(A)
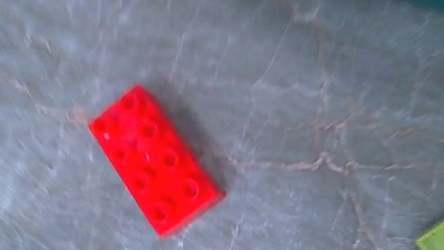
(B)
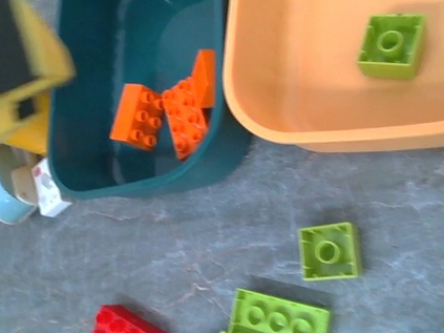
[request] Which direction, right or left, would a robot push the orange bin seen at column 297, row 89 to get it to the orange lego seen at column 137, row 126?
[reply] left
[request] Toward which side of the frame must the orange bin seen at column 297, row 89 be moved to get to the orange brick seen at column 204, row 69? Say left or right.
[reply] left
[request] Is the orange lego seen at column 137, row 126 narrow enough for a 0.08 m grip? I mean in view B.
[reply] Yep.
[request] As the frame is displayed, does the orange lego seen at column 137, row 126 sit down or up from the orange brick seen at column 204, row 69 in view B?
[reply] down
